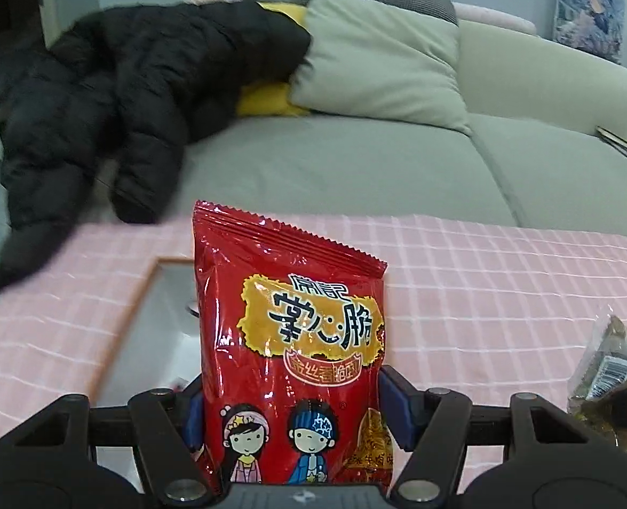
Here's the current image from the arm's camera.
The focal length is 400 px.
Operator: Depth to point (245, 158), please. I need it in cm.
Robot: 76.3 centimeters
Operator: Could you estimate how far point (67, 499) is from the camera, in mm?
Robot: 48 millimeters
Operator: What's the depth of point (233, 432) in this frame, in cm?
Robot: 10.4 centimeters
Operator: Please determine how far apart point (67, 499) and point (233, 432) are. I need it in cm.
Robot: 6.0 centimeters
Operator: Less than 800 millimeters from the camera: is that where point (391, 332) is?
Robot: yep
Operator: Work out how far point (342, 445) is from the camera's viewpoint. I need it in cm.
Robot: 12.0 centimeters
